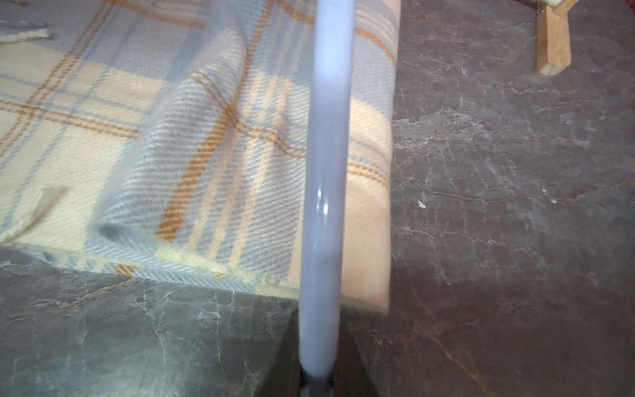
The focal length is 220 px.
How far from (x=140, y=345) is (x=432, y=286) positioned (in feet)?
0.588

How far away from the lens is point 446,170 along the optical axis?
0.621 feet

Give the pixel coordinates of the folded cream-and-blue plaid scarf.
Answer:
(223, 155)

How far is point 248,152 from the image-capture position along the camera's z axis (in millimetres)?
114

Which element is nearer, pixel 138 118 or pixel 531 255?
pixel 138 118

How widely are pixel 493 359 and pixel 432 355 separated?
4.3cm

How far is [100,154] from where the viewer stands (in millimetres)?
129

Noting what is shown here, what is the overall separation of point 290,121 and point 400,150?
0.335 feet

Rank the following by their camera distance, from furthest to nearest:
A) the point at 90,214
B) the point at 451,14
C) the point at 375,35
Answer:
1. the point at 451,14
2. the point at 375,35
3. the point at 90,214

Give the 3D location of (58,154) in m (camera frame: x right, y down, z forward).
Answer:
(-0.145, -0.021, 0.126)

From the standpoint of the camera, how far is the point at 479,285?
0.523 ft

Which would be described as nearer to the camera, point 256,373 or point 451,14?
point 256,373

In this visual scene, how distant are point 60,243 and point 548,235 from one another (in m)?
0.329

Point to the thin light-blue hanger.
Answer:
(326,137)

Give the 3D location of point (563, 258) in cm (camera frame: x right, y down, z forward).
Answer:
(19.9, 4.8, 17.7)

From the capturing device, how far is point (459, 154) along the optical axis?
197 millimetres

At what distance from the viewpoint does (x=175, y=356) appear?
120mm

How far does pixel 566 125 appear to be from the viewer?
0.763ft

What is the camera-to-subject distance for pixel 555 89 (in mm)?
251
